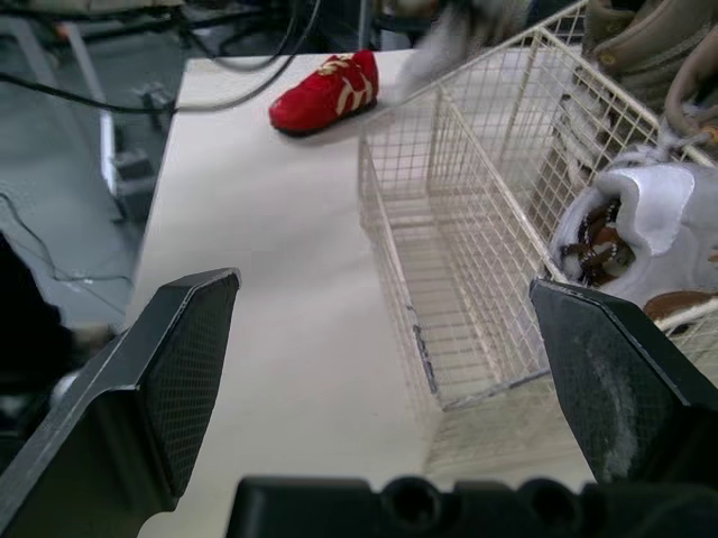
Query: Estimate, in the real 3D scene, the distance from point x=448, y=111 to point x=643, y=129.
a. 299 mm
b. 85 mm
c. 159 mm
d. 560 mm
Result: c
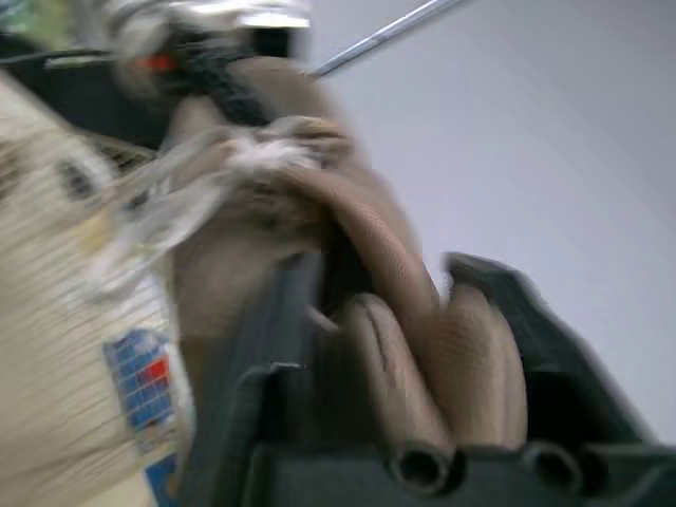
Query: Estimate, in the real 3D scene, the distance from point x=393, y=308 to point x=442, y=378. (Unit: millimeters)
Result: 19 mm
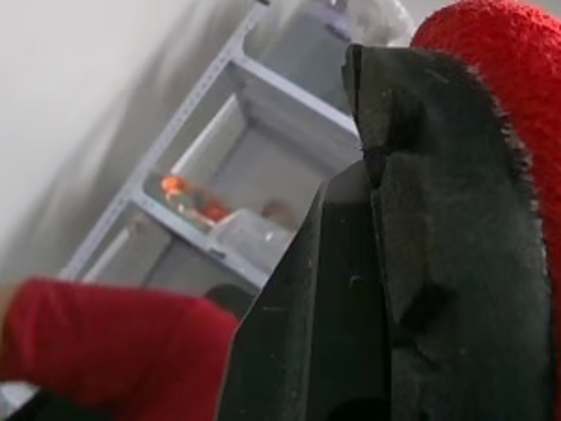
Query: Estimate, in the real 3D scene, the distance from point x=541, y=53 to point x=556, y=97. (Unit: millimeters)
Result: 5 mm
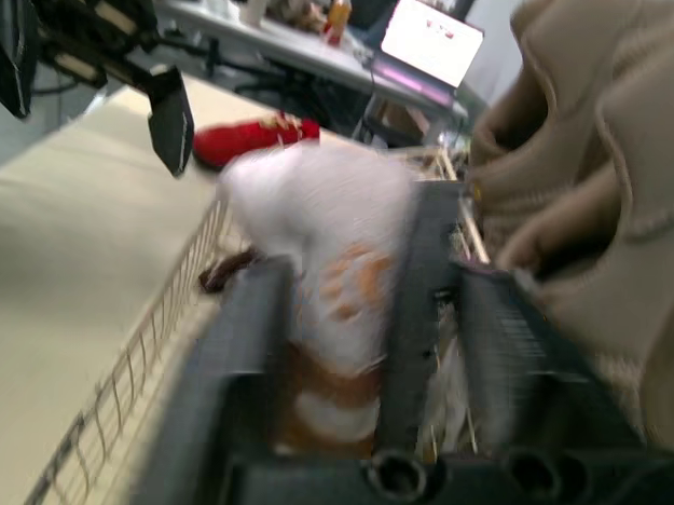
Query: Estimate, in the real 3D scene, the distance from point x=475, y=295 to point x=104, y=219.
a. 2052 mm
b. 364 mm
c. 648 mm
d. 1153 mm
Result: b
